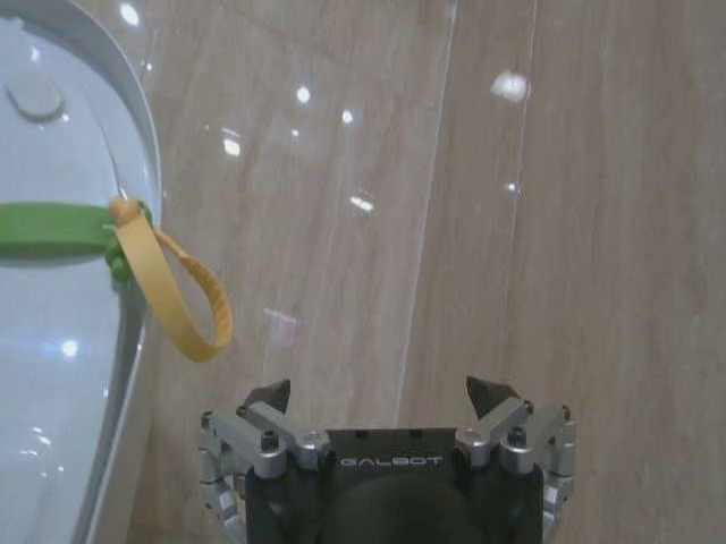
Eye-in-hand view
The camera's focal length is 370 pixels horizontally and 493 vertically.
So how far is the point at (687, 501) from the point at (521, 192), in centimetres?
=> roughly 25.1 centimetres
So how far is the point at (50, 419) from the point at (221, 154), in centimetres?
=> roughly 42.5 centimetres
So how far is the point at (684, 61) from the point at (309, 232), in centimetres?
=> roughly 44.5 centimetres
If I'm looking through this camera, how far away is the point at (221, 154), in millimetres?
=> roughly 553 millimetres
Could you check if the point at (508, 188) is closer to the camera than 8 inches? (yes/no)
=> no
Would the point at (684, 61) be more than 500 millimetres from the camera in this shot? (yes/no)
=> no
